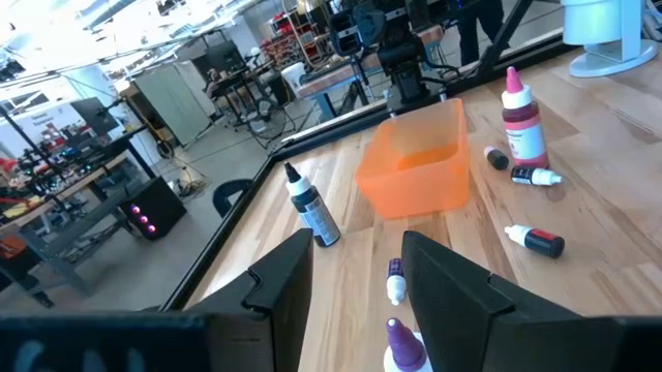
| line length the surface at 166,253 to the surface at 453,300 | 10.7ft. |
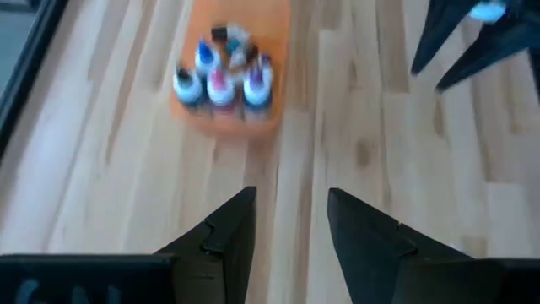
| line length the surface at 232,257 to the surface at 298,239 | 0.9ft. |
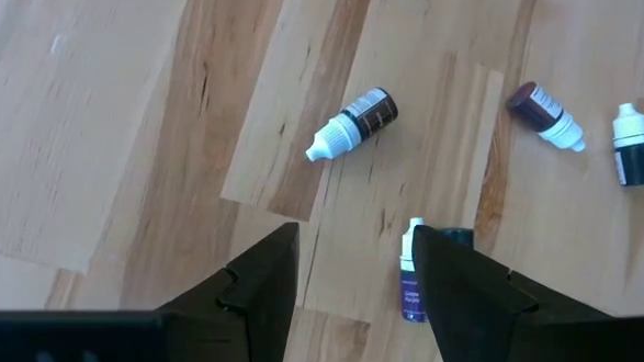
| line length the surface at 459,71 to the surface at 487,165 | 0.2ft. |
